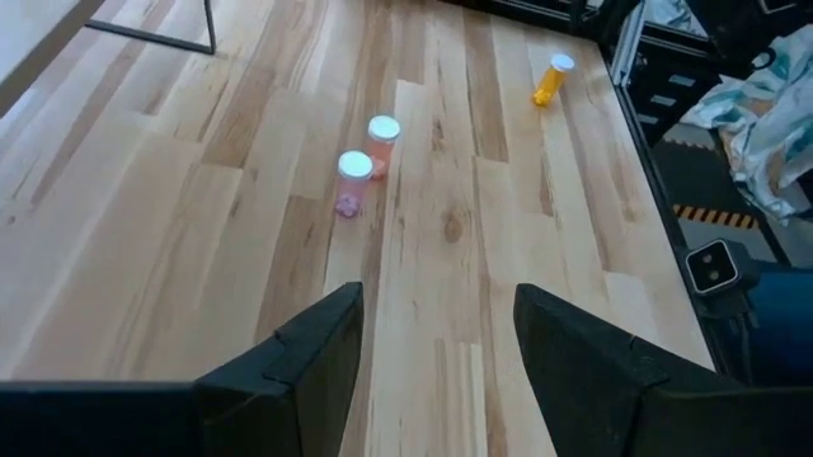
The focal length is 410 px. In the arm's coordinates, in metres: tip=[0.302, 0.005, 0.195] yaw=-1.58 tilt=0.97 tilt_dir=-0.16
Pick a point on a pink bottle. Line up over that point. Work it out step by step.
Pink bottle: at (352, 180)
Spot straight below the gripper: (356, 430)
Offset right in the image ≈ -0.023 m
Offset up in the image ≈ 0.172 m
Image right, in the arm's axes = (cos(yaw), sin(yaw)) = (cos(-1.58), sin(-1.58)) = (-0.009, -1.000)
Image up, in the arm's axes = (-sin(yaw), cos(yaw)) = (1.000, -0.009)
Move = offset right * image right + offset up * image up = -0.023 * (-0.009, -1.000) + 0.172 * (1.000, -0.009) = (0.172, 0.021) m
New position = tip + move = (0.302, 0.005) + (0.172, 0.021) = (0.474, 0.026) m
Length of the move = sqrt(0.172^2 + 0.021^2) = 0.173 m
Already lined up (within 0.02 m)? 0.173 >= 0.02, so no
